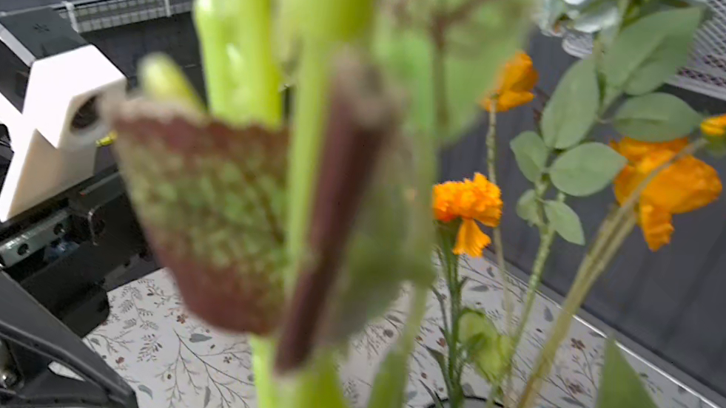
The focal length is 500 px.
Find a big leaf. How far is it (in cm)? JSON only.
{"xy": [647, 52], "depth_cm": 29.6}
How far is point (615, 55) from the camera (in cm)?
31.0
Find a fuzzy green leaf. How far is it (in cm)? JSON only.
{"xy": [568, 117], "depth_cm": 33.1}
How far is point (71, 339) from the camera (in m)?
0.213
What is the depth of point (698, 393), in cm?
62.3
